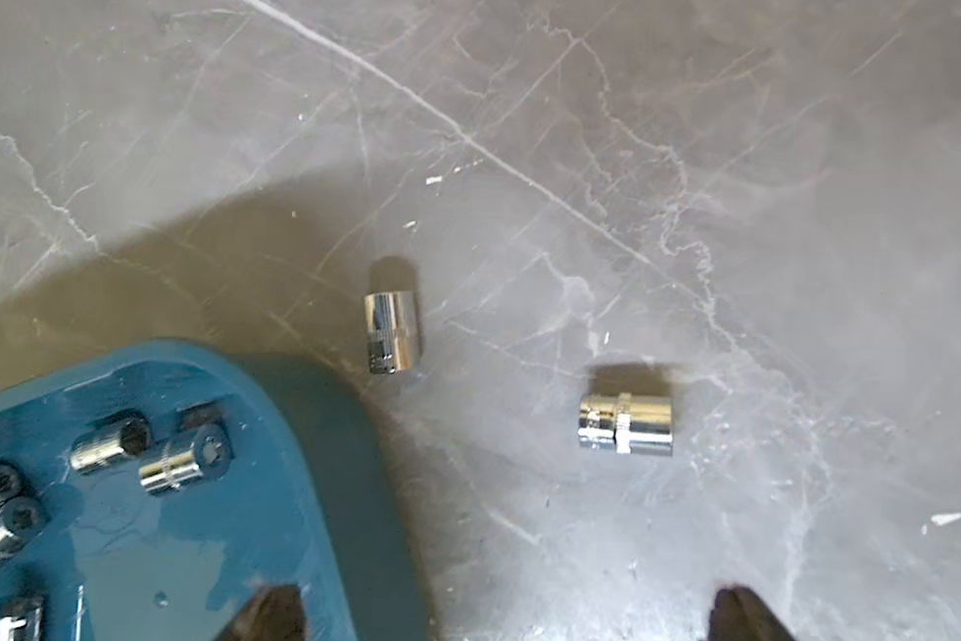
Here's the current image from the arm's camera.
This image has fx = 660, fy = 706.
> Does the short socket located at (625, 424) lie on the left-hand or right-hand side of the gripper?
Right.
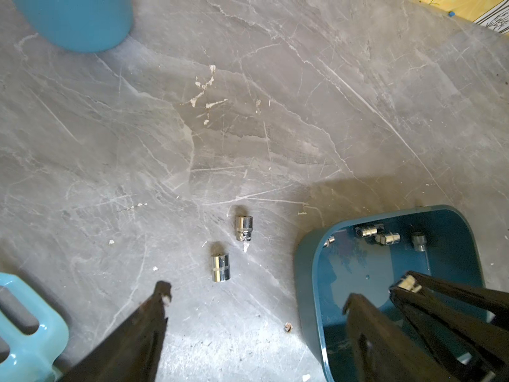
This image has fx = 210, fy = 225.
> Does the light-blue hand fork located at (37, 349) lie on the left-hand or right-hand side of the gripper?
Left.
